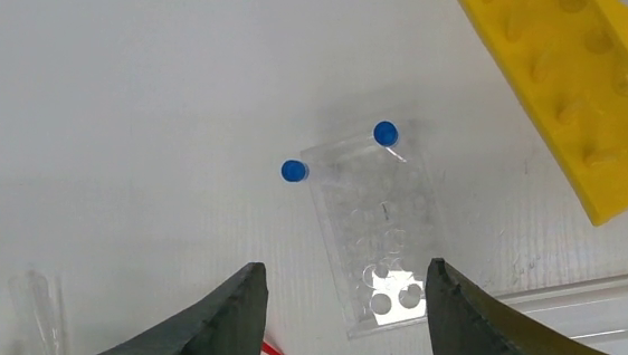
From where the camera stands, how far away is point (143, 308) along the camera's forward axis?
0.41 metres

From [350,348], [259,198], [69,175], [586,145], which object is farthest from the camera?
[69,175]

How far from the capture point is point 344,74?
1.197 feet

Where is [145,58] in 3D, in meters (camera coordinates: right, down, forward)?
(-0.140, -0.099, 0.424)

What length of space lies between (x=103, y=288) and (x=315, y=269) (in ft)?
0.64

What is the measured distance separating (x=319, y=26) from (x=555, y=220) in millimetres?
222

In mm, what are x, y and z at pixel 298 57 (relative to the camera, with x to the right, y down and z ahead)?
(-11, -91, 378)

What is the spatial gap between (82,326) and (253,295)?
0.37 m

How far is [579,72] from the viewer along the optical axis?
296 millimetres

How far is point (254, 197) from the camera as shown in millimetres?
382

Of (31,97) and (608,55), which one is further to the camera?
(31,97)

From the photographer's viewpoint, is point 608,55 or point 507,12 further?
point 507,12

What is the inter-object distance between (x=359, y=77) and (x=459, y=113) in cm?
7.8

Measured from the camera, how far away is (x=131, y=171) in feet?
1.38

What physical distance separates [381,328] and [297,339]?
0.07 m

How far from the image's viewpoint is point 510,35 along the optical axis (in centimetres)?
31.0

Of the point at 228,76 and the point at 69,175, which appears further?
the point at 69,175

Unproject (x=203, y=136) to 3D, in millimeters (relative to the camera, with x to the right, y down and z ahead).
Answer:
(-88, -32, 401)

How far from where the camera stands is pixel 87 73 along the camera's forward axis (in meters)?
0.44

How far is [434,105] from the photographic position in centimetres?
34.1

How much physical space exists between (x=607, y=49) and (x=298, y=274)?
0.26 metres

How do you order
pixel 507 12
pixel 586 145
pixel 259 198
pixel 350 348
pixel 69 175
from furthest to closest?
pixel 69 175 → pixel 259 198 → pixel 350 348 → pixel 507 12 → pixel 586 145

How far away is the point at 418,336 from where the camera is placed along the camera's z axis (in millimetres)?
331
